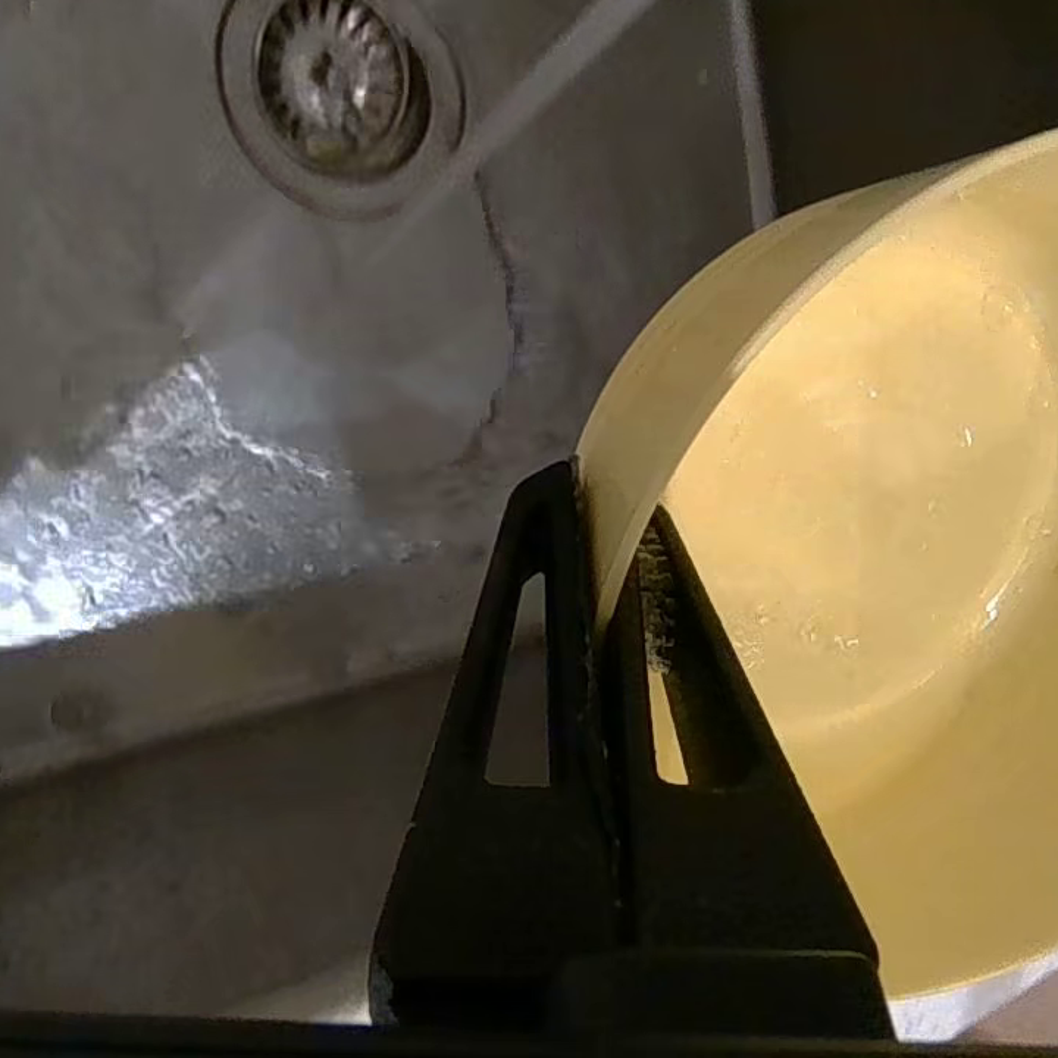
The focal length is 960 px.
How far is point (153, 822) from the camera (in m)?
0.335
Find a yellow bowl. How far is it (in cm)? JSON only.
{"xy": [1014, 413], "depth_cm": 17.2}
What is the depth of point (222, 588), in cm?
41.4
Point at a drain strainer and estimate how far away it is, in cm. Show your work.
Position in the image: (341, 90)
Endpoints: (227, 108), (460, 108)
Size in pixels = 460 − 227 = 233 px
Real size ≈ 11.0 cm
Distance from the camera = focal length × real size ÷ size in pixels = 960 × 11.0 ÷ 233 = 45.3 cm
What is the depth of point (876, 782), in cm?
18.3
